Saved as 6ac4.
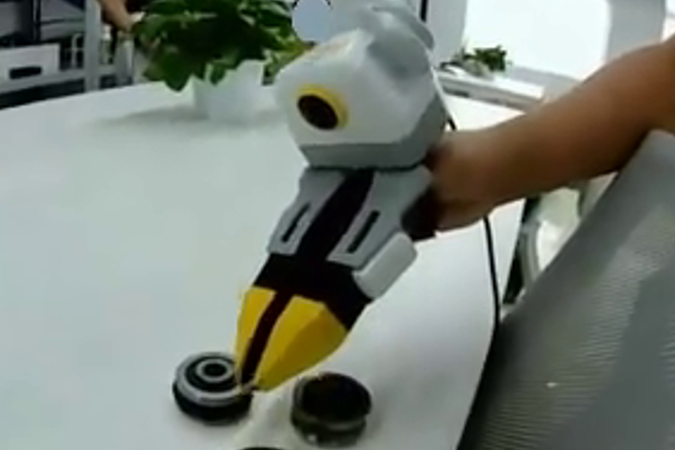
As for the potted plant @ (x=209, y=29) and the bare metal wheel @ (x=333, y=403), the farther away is the potted plant.
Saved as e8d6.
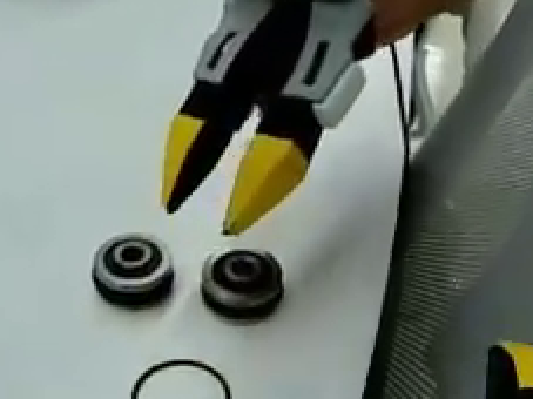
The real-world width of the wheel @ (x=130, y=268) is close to 4.2 cm.
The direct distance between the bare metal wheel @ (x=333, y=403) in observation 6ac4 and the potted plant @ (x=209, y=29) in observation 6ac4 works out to 84.0 cm.
